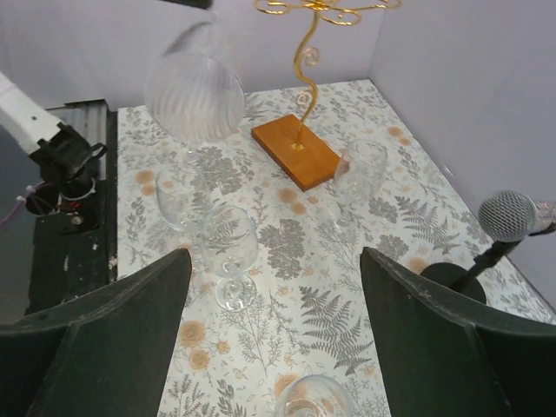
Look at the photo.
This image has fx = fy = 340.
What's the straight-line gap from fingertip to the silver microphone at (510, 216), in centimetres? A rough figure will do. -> 29 centimetres
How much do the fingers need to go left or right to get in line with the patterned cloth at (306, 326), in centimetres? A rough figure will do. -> right 5 centimetres
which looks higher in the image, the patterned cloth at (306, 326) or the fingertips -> the fingertips
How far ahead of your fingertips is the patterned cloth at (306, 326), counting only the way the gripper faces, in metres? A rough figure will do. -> 0.13 metres
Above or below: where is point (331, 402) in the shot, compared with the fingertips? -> below
